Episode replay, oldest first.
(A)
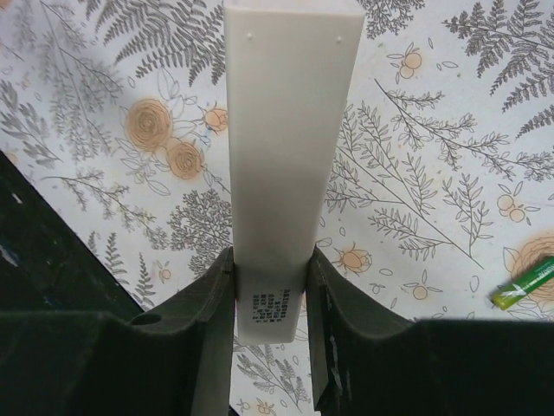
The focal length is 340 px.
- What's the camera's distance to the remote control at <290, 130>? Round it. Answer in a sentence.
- The distance between the lens and the remote control at <290, 130> is 0.08 metres.
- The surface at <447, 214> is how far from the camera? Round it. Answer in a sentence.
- The z-distance from the camera to the surface at <447, 214> is 0.22 metres.
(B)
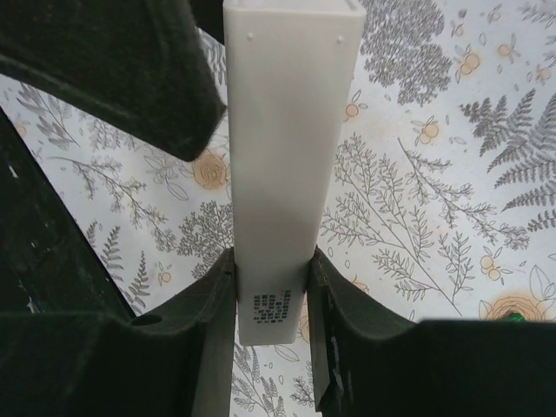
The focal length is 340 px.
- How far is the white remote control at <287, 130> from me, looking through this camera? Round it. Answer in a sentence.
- The white remote control at <287, 130> has a depth from the camera of 0.08 metres.
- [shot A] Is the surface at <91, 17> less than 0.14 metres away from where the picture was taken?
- no
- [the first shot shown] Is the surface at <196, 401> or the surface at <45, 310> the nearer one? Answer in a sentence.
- From the camera's viewpoint, the closer of the surface at <196, 401> and the surface at <45, 310> is the surface at <196, 401>.
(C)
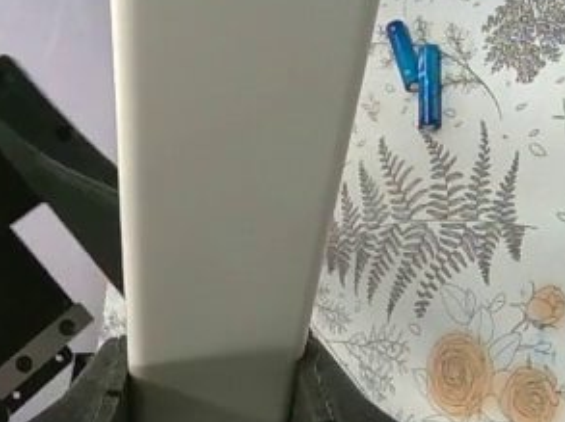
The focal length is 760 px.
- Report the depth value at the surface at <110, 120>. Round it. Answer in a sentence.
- The depth of the surface at <110, 120> is 0.76 metres.
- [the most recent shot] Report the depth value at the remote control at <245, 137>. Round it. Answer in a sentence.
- By my estimate, the remote control at <245, 137> is 0.09 metres from the camera.
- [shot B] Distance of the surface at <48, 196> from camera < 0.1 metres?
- no
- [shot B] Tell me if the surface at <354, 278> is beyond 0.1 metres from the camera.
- yes
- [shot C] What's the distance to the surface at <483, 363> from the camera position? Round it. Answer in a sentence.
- Relative to the camera, the surface at <483, 363> sits at a depth of 0.34 metres.
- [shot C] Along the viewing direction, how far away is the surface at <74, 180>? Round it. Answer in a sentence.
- The surface at <74, 180> sits 0.23 metres from the camera.
